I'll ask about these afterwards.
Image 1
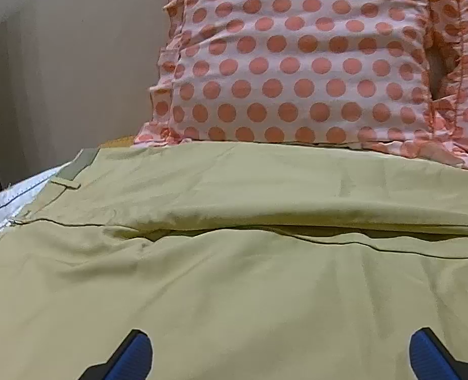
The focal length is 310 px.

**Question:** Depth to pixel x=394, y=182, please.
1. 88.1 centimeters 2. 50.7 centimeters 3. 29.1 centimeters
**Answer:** 3

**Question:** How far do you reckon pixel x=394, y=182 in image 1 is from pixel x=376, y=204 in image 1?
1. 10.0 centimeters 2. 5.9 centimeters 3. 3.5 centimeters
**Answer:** 1

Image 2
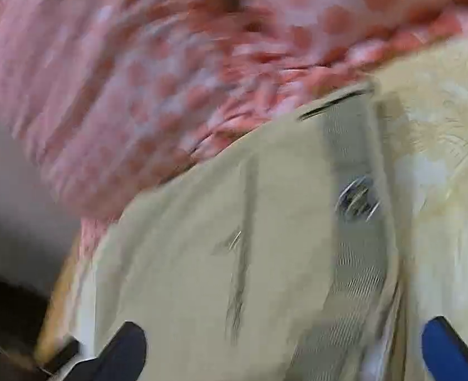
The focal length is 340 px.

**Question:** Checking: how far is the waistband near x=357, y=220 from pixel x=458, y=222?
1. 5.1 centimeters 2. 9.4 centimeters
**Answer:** 1

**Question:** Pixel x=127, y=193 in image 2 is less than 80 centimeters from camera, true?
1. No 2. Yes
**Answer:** 2

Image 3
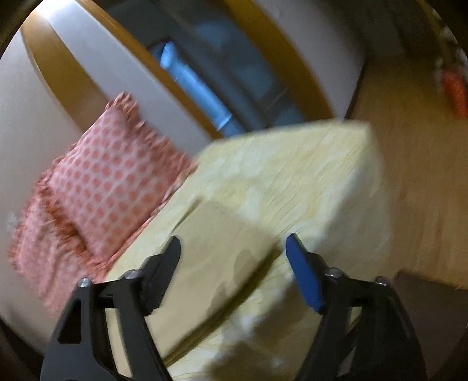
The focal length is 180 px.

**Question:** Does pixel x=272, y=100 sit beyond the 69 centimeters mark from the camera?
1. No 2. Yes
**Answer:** 2

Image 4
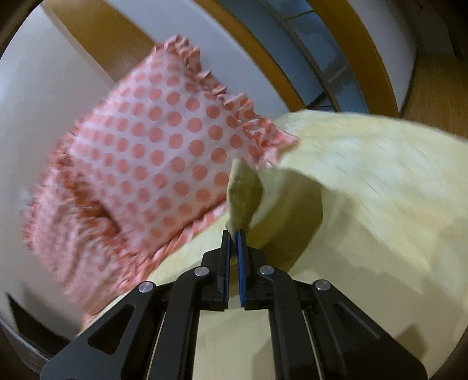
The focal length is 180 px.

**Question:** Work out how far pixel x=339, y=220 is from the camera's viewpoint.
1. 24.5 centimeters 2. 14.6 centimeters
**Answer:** 2

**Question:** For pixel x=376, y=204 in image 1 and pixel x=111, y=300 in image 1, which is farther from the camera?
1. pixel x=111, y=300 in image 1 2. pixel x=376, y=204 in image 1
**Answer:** 2

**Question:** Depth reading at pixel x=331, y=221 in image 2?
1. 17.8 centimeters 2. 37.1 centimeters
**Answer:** 1

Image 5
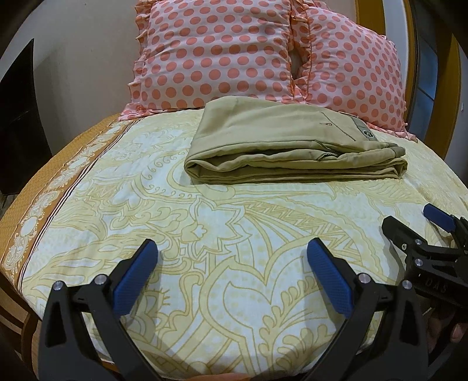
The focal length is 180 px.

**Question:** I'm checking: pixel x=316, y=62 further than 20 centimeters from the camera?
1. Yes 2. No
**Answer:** 1

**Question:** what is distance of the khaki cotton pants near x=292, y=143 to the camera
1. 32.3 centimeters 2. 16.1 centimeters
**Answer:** 2

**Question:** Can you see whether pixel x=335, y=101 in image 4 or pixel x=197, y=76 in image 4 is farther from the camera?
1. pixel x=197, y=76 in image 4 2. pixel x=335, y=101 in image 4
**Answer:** 2

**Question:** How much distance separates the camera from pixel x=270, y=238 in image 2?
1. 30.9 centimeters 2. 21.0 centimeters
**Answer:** 2

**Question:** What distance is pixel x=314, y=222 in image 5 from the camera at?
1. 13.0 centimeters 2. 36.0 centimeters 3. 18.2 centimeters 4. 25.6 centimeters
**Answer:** 1

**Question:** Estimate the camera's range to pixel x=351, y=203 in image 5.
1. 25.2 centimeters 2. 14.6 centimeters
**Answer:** 2

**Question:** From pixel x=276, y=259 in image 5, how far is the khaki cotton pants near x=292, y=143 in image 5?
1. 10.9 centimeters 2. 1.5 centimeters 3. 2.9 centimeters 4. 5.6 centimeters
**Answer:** 1

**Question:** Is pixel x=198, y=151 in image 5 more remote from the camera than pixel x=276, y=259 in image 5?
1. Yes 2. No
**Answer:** 1

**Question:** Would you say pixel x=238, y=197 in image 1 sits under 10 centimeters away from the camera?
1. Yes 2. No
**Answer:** 2

